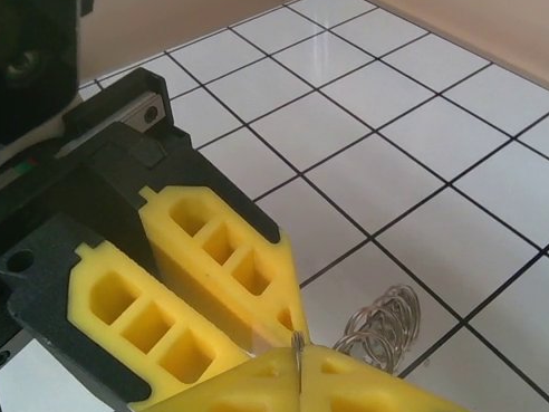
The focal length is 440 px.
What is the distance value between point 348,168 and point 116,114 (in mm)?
316

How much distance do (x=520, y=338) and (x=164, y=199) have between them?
0.294 meters

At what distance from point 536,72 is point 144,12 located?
527mm

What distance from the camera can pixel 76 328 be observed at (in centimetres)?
10.0

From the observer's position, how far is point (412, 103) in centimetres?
49.2

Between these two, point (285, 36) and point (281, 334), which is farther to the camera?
point (285, 36)

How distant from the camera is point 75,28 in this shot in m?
0.097

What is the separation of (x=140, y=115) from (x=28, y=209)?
50 mm

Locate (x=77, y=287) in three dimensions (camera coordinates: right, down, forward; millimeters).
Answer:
(-46, 19, 105)

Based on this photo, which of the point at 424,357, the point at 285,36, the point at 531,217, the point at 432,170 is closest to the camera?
the point at 424,357

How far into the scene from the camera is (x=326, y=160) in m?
0.443

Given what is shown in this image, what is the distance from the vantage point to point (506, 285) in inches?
13.23

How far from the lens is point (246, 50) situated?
0.592 meters

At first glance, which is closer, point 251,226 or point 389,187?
point 251,226

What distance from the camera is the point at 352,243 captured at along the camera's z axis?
0.374 meters

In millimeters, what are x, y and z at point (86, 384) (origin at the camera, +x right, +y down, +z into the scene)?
(-45, 43, 107)

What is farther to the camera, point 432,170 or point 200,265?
point 432,170

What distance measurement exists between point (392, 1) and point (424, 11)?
0.199 ft

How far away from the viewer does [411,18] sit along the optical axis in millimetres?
619

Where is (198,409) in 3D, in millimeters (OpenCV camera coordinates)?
(-12, 31, 67)

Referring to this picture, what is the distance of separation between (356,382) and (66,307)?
6.8cm

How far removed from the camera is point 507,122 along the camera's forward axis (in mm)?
458

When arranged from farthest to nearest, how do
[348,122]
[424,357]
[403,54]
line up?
[403,54] → [348,122] → [424,357]
